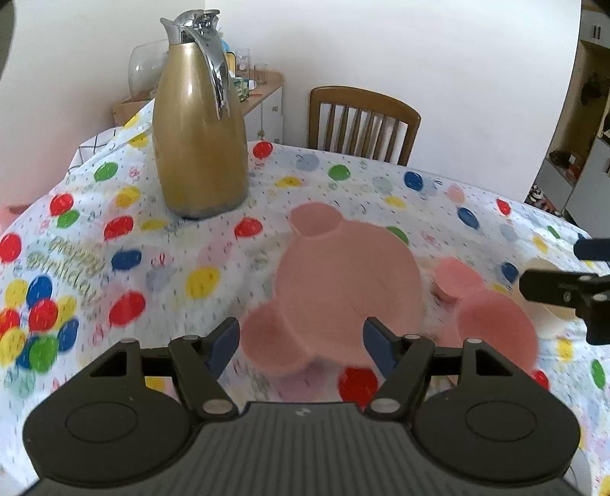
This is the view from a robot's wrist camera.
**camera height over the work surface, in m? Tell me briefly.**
It's 0.257 m up.

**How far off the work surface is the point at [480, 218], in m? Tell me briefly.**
Its height is 0.000 m.

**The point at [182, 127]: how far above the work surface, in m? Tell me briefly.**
Its height is 0.129 m.

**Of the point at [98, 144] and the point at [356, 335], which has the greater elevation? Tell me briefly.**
The point at [98, 144] is higher.

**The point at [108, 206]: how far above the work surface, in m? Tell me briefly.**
Its height is 0.017 m.

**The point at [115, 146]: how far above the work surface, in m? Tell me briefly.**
It's 0.058 m up.

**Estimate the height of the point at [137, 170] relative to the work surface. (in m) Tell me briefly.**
Its height is 0.027 m.

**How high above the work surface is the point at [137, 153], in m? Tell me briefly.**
It's 0.038 m up.

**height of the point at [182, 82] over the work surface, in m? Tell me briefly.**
Its height is 0.187 m.

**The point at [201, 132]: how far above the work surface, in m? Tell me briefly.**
Its height is 0.120 m.

